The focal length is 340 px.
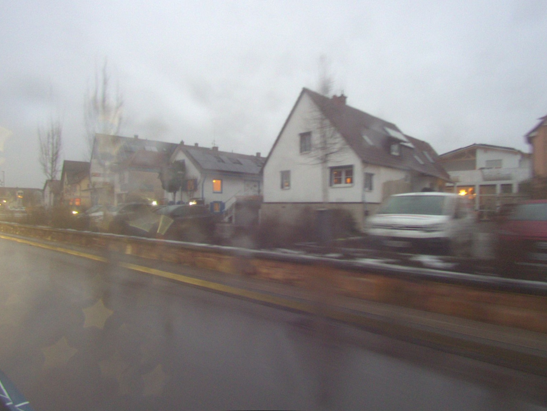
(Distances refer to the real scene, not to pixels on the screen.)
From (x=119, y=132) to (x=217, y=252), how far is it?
8.22 meters

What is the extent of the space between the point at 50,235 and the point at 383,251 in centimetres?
1316

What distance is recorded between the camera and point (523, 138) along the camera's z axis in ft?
57.3

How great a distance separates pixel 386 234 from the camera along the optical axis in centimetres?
732

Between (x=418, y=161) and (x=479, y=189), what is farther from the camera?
(x=479, y=189)

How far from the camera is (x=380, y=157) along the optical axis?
2263 centimetres

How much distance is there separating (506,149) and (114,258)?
43.8 metres

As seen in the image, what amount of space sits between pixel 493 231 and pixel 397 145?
22148mm

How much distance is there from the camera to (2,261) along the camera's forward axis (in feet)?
29.5

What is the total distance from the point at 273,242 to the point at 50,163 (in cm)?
1483

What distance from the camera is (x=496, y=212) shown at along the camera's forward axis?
4.71 metres

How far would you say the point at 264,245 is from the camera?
7.59 m

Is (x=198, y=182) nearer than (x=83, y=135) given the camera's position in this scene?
No

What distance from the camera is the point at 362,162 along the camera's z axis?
809 inches

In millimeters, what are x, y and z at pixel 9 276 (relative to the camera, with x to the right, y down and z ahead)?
(-5631, 1472, 7141)

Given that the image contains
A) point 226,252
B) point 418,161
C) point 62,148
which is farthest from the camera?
point 418,161

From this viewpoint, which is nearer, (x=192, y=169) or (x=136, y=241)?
(x=136, y=241)

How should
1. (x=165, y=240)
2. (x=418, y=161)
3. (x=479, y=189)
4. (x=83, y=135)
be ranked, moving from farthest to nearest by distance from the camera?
(x=479, y=189) → (x=418, y=161) → (x=83, y=135) → (x=165, y=240)

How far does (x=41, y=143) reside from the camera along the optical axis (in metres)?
16.5

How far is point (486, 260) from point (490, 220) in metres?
0.57

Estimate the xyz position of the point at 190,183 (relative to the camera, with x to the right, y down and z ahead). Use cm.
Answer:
(-863, -220, 3536)

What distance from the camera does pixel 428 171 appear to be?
27.6 meters

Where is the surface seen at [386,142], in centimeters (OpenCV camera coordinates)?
(818, -441, 2492)
